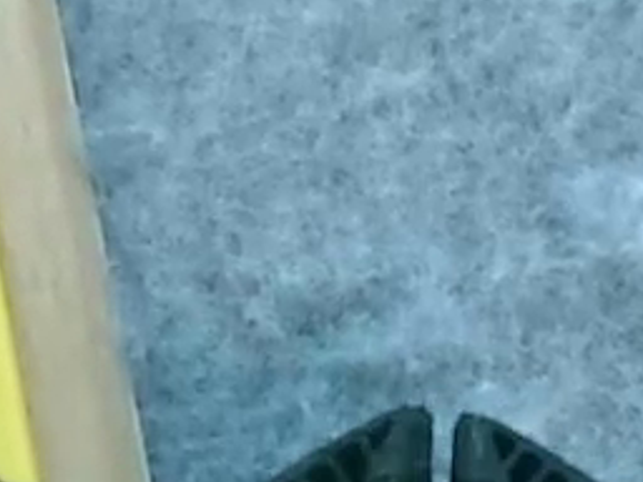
* **the surface at (483, 18) z-depth:** 144mm.
* **Euclidean the surface at (503, 106)–the tray near (46, 179):** 57mm.
* **the tray near (46, 179) depth estimate:** 147mm.
* **distance camera to the surface at (36, 342):** 144mm.
